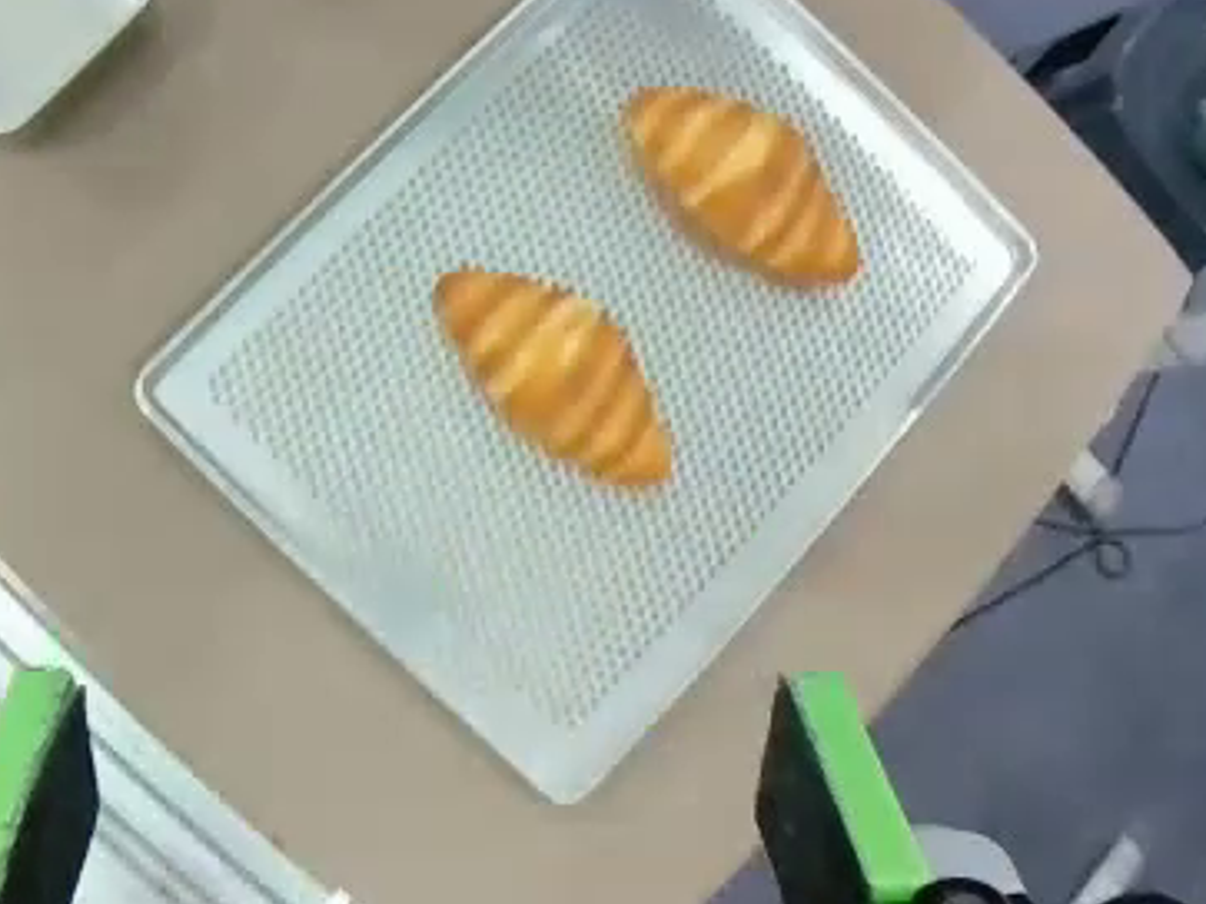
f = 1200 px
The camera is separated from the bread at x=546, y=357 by 56.1 centimetres.
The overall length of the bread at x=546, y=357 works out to 12.4 centimetres.
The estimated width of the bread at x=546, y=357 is 6.8 centimetres.
